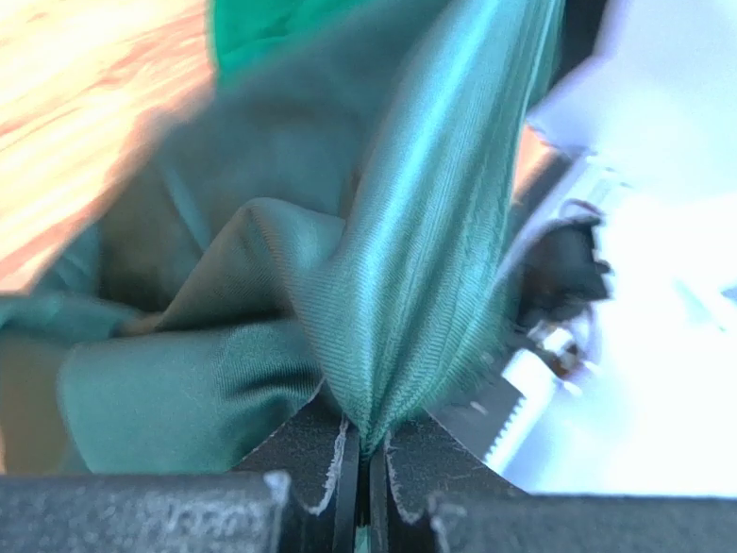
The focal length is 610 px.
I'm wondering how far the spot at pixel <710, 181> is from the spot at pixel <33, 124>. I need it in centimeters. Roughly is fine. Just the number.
77
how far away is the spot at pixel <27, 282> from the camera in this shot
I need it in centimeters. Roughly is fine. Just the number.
49
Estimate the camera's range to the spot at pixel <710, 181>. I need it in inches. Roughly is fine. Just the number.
31
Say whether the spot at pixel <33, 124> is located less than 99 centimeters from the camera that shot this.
Yes
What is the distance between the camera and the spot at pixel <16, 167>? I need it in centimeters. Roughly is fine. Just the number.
52
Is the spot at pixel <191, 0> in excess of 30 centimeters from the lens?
Yes
